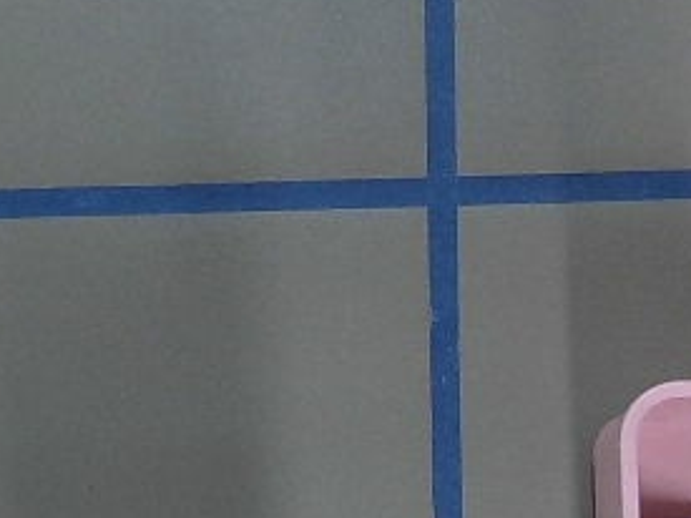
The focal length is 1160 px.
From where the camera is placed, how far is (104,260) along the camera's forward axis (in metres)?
0.404

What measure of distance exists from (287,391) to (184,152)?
9.0 centimetres

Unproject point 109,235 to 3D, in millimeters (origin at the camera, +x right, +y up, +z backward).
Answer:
(-81, 8, -405)

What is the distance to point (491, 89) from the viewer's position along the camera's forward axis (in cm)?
40.4

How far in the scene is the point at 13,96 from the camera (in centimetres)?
41.3

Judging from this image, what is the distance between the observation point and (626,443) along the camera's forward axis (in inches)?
11.28

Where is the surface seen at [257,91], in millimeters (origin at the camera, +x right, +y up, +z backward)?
(-30, 57, -409)

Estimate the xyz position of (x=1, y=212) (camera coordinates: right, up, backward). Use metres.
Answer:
(-0.119, 0.016, -0.408)

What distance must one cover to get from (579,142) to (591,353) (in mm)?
72

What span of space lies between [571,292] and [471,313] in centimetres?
3.5

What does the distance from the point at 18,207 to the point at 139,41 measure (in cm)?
7.1

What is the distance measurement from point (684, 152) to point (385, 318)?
11.6cm

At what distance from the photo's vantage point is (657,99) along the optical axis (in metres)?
0.401

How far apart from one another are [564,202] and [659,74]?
5.4 cm

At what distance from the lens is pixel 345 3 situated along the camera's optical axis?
41.1 cm

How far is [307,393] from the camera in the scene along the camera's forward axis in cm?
39.4

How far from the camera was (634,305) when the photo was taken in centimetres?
39.2

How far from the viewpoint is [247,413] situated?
0.395 metres
